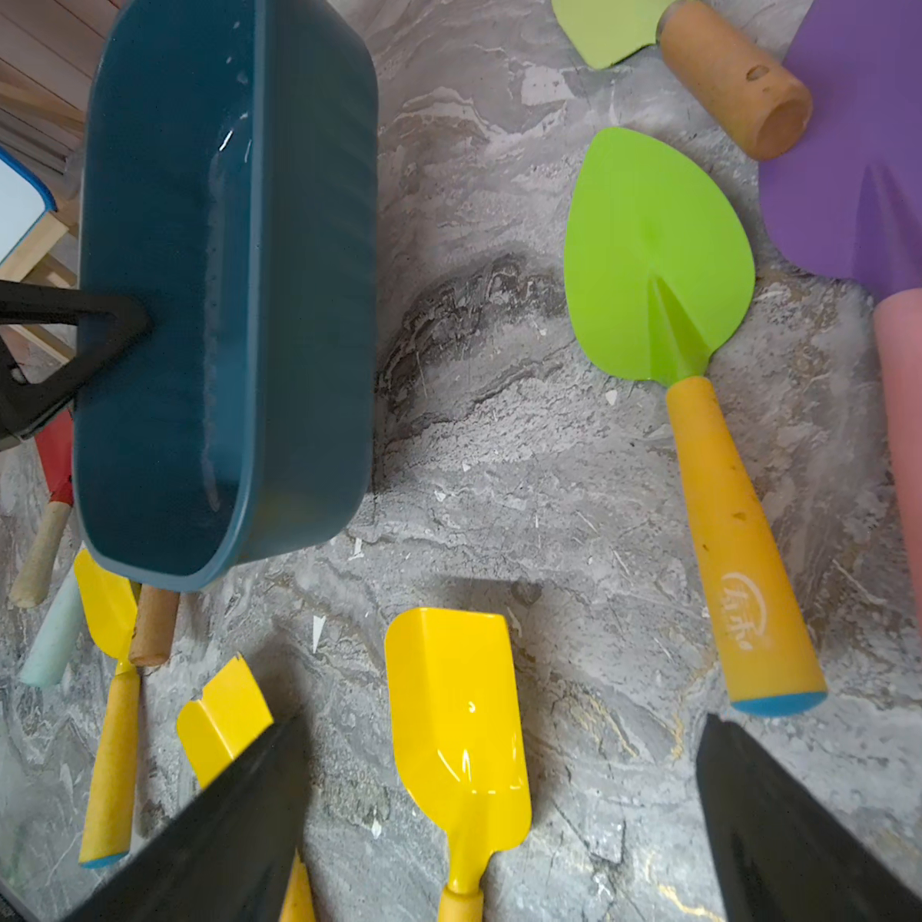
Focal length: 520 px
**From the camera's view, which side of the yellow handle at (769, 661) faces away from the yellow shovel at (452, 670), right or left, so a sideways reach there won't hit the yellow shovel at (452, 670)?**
right

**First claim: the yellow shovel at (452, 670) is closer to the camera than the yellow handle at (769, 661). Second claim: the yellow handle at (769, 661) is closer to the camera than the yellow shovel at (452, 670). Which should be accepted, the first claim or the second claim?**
the second claim

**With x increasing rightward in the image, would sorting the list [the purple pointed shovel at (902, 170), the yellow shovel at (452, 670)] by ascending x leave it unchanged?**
no

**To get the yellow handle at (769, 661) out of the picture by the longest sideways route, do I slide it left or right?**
left

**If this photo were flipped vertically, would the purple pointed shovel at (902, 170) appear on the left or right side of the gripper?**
right

